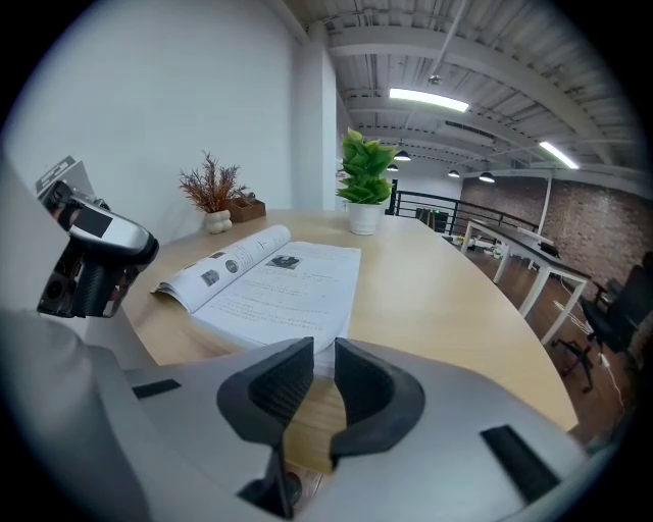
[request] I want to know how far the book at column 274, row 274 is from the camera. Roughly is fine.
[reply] Roughly 23 centimeters
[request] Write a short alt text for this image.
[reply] Wide-angle view past a gripper of an open book and plants on a wooden table.
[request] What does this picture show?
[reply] A gripper with black fingers points at an open book on a light wooden table with potted plants, in a room with a brick wall and an exposed ceiling.
